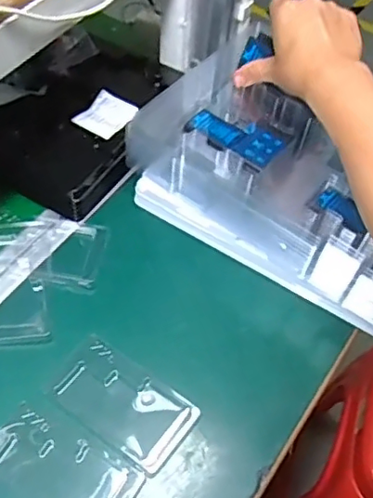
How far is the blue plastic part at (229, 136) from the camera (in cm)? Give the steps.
Endpoints: (195, 114), (277, 156)
Real span: about 9.2 cm
Span in pixels = sqrt((277 - 195)^2 + (156 - 114)^2) = 92 px
Focal length: about 570 px
Distance from the camera = focal length * real span / span in pixels = 570 * 9.2 / 92 = 57.0 cm
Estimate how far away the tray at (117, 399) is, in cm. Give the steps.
Endpoints: (68, 363), (179, 446)
Real span: about 12.3 cm
Span in pixels = sqrt((179 - 68)^2 + (446 - 363)^2) = 139 px
Distance from the camera = focal length * real span / span in pixels = 570 * 12.3 / 139 = 50.4 cm
